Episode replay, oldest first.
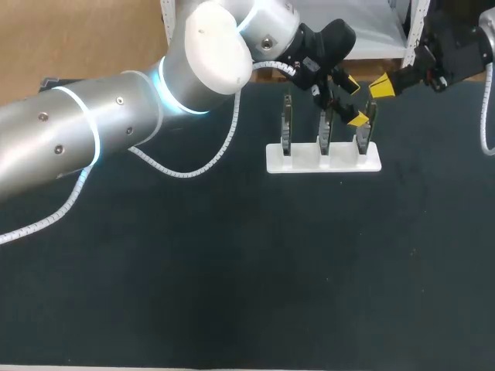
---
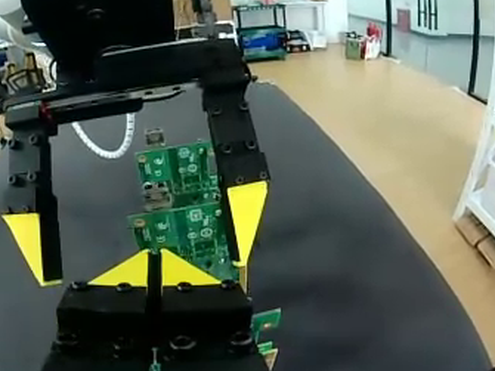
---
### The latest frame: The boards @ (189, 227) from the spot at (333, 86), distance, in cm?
303.0 cm

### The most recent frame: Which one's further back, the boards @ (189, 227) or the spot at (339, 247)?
the spot at (339, 247)

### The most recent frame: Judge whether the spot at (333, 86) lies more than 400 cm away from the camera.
no

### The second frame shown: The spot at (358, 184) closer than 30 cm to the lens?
no

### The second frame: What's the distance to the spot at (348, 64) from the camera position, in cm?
352.6 cm

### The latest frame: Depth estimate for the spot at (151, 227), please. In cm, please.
18.1 cm

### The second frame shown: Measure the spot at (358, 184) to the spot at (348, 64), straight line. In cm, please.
359.3 cm

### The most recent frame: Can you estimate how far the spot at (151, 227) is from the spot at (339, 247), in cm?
23.1 cm

